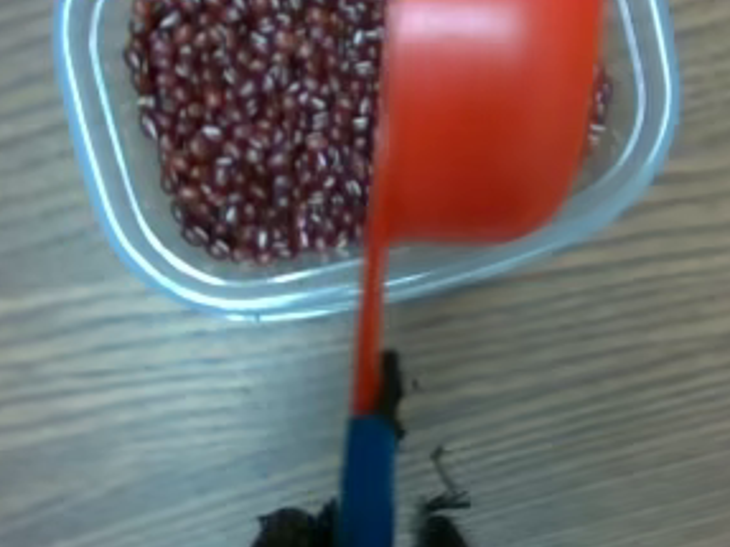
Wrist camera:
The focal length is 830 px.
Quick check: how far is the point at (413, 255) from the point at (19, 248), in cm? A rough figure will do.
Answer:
Around 15 centimeters, point to point.
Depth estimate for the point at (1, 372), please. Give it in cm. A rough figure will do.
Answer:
Close to 29 centimeters.
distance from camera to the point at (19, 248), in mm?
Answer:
It's 288 millimeters away.
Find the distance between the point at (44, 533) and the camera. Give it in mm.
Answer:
Approximately 297 millimeters.
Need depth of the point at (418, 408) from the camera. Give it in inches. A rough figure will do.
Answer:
It's roughly 12 inches from the lens.
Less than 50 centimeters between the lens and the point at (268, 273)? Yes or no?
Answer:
yes
